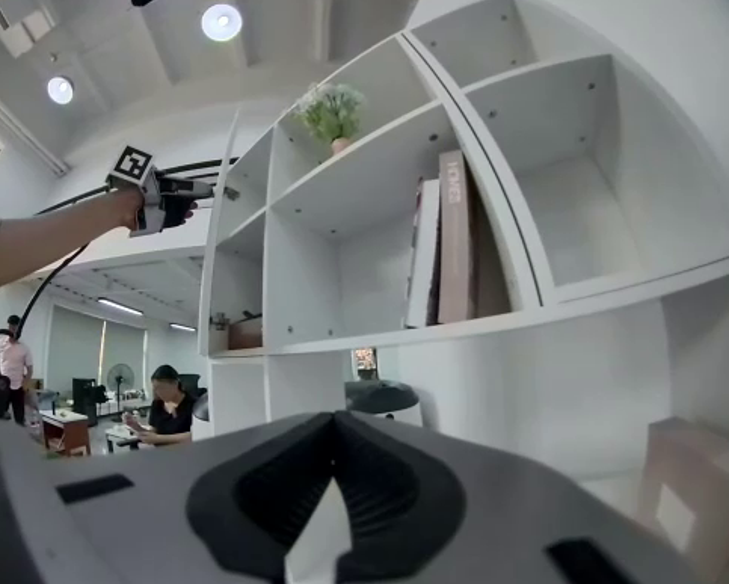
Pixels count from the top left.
The spot at (138, 296) vs the spot at (468, 279): is the first one farther from the camera? yes
Distance of the spot at (340, 358) from the lens? A rough figure will do. Use a full sentence. The spot at (340, 358) is at a depth of 0.5 metres.
Estimate how far the spot at (340, 358) lies from the spot at (129, 307) in the physical scene. A rough figure will do. Use a full sentence. The direct distance between the spot at (129, 307) and the spot at (340, 358) works out to 5.5 metres.
Work out how far the spot at (347, 394) is from the camera's viewpoint. A rough figure will do. Use a full sentence. The spot at (347, 394) has a depth from the camera of 1.2 metres.
Which object has the greater depth, the spot at (129, 307) or the spot at (281, 98)? Use a full sentence. Of the spot at (129, 307) and the spot at (281, 98), the more remote from the camera is the spot at (129, 307).
I'd like the distance from the camera to the spot at (216, 175). A rough figure will do. Use a full sentence. The spot at (216, 175) appears at a camera distance of 2.3 metres.
Measure how far the spot at (216, 175) and the spot at (138, 296) are from each other. A rough figure will do. Use a full sentence. The distance from the spot at (216, 175) to the spot at (138, 296) is 2.9 metres.
Estimate the distance that separates the spot at (347, 394) and the spot at (281, 98). A rough figure will do. Use a full sentence. The spot at (347, 394) and the spot at (281, 98) are 4.1 metres apart.
